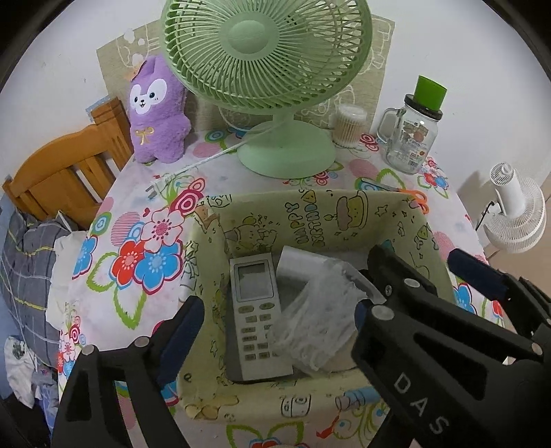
Q: In this picture, how far from the camera is pixel (288, 287)? Answer in inches.
A: 8.0 inches
Q: is pixel (330, 315) nearer to camera compared to pixel (361, 406)
Answer yes or no.
A: No
Q: At what distance from the camera does pixel (443, 151) appear? Answer in inches.
A: 16.8 inches
Q: Tell me the distance between the camera and pixel (228, 350). Answer in inches.
A: 6.6 inches
Q: What depth does the camera see pixel (292, 116) at? Answer in inches.
A: 11.5 inches
